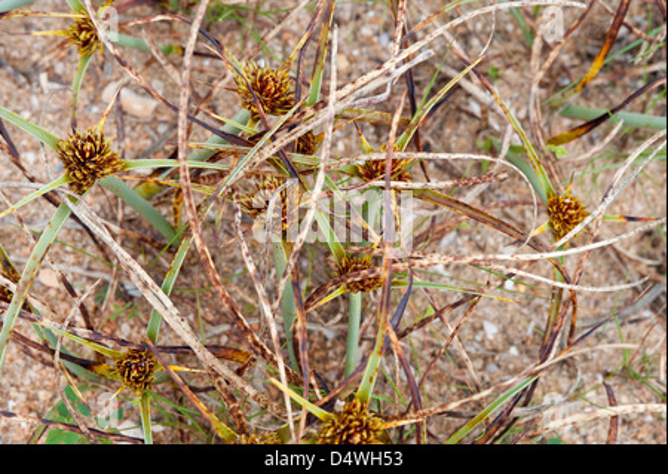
Q: I want to know how far the plant stem near x=285, y=300 is from the camera.
A: I'd say 23.6 cm.
Q: What's the range from the camera to the spiky floret near x=88, y=158?
A: Close to 21.2 cm.
Q: Tell which is farther away: the point at x=278, y=91 or the point at x=647, y=135.
A: The point at x=647, y=135 sits farther back.
Q: Between the spiky floret near x=88, y=158 and the plant stem near x=285, y=300, how far is it?
A: Somewhere around 6.3 cm.
